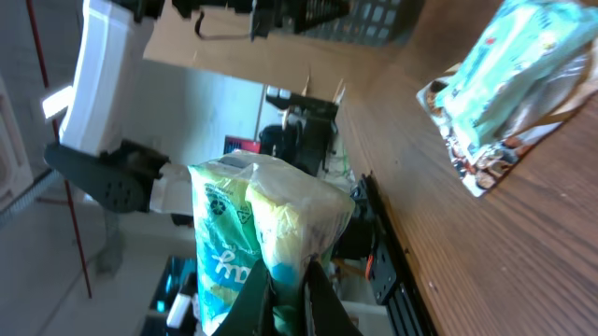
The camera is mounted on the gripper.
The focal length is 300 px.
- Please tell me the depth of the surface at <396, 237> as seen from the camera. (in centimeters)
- 46.7 centimeters
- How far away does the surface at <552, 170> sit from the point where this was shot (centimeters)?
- 24.4 centimeters
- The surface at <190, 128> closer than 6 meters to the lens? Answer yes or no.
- yes
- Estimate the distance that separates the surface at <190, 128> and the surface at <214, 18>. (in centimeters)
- 254.4 centimeters
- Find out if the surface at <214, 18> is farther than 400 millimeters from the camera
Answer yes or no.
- yes
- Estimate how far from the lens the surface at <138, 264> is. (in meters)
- 3.598 meters
